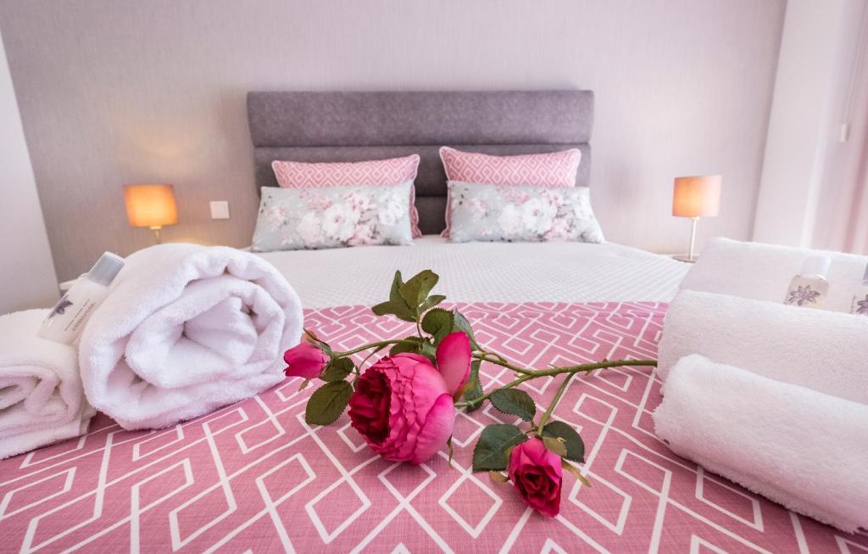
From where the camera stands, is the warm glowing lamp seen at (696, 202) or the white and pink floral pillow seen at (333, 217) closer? Should be the white and pink floral pillow.
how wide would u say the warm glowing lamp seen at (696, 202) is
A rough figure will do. About 0.2m.
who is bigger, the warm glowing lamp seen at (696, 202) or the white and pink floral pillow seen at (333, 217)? That's the white and pink floral pillow.
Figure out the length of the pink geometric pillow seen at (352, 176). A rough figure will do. It's 0.6m long.
